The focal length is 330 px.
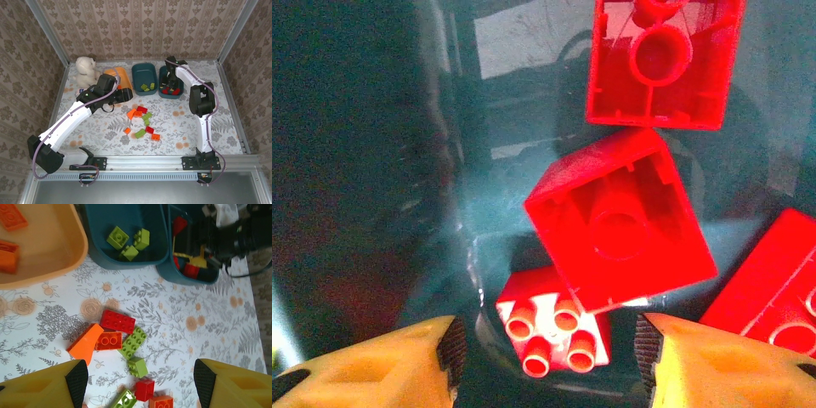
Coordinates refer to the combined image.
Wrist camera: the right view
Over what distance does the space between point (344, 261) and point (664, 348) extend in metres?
0.078

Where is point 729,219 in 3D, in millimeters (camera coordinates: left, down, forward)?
(-59, 5, 106)

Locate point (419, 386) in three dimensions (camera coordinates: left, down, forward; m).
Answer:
(0.024, 0.034, 0.062)

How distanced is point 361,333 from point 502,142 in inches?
2.68

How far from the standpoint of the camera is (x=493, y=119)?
0.109m

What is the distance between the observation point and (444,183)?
0.112 meters

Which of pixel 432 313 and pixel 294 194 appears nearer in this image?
pixel 294 194

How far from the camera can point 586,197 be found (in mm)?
79

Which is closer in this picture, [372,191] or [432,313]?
[372,191]

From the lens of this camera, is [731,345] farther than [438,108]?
No

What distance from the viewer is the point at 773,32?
0.288ft

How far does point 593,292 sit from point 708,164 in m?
0.056

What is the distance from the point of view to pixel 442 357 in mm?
76

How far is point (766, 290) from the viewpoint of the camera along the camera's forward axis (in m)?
0.097

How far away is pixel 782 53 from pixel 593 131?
55 mm

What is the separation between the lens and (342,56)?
7.7 cm

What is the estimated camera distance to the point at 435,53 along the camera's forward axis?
0.102 metres
